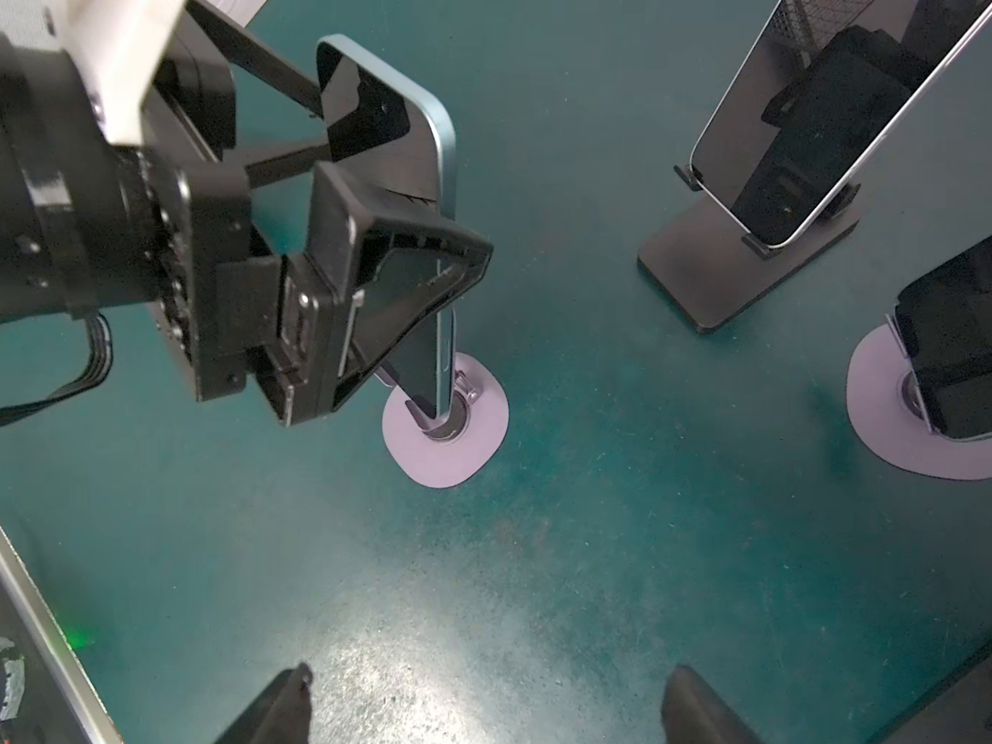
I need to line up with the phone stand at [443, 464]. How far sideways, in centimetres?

2.3 centimetres left

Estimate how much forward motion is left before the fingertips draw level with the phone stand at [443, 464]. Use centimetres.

20.5 centimetres

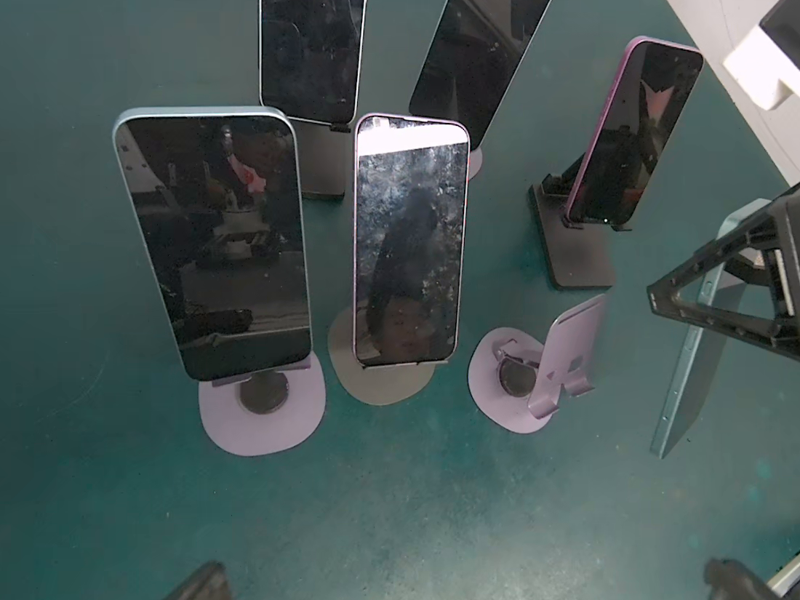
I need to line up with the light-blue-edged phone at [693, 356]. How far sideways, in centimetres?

12.8 centimetres right

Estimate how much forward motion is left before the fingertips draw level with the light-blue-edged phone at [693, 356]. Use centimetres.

16.9 centimetres

